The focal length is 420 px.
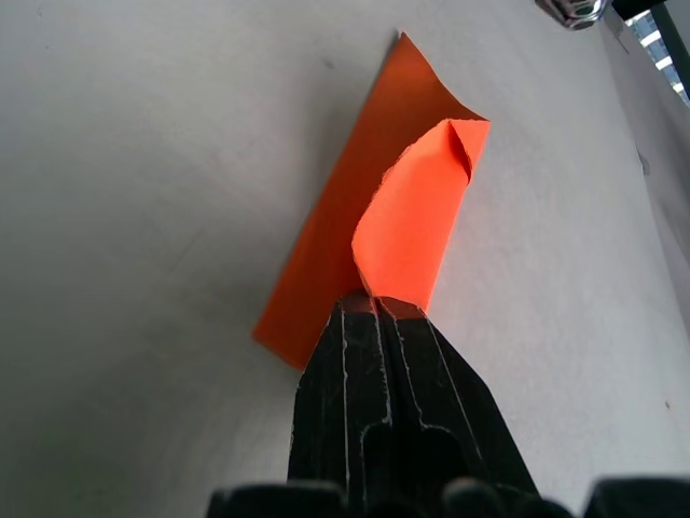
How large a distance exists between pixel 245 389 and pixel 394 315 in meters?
0.032

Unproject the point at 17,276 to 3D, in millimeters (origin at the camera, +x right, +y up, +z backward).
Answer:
(-50, -3, -64)

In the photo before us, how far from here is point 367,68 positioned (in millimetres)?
138

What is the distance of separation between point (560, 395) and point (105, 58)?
0.166 m

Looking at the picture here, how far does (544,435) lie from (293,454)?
11.1 centimetres

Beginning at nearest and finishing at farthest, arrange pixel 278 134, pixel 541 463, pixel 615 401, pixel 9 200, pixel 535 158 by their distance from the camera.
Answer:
1. pixel 9 200
2. pixel 278 134
3. pixel 541 463
4. pixel 615 401
5. pixel 535 158

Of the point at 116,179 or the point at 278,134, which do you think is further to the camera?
the point at 278,134

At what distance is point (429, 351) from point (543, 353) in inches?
3.98

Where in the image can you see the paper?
(415, 210)

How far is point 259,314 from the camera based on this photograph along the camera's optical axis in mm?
87

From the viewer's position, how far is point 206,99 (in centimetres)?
9.5

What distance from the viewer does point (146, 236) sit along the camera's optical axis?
7.8cm

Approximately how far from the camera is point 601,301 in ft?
0.649

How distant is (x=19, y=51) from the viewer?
7.3 centimetres

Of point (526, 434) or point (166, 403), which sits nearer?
point (166, 403)

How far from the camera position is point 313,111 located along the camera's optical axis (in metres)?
0.115

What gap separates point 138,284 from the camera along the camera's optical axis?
0.075m

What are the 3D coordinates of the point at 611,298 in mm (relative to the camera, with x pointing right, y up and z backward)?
(132, -20, -208)
